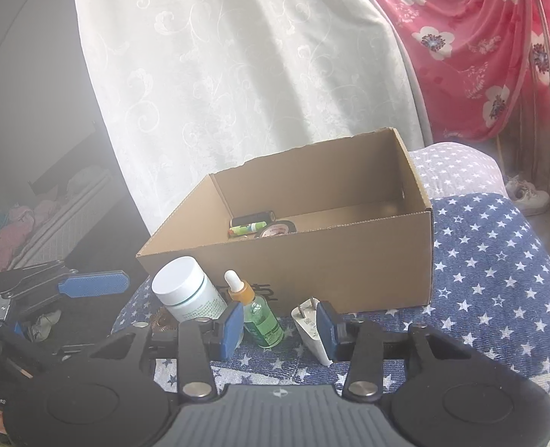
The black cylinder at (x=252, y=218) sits 47.0 cm from the camera.
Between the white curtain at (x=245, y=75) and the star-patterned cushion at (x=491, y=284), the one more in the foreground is the star-patterned cushion.
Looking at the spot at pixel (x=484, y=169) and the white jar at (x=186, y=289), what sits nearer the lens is the white jar at (x=186, y=289).
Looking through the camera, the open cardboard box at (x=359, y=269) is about 22.8 cm away.
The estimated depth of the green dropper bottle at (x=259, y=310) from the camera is 24.9 cm.
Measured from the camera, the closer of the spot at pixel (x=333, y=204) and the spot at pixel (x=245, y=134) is the spot at pixel (x=333, y=204).
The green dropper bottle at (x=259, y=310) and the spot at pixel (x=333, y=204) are 24.0 cm apart.
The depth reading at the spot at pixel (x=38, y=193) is 249.9 cm.
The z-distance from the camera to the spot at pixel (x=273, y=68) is 86.3 cm.
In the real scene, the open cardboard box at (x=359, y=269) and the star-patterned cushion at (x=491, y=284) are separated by 14.8 cm, point to point.
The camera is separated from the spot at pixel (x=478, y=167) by 40.0 cm.
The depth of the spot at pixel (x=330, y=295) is 25.7 cm.
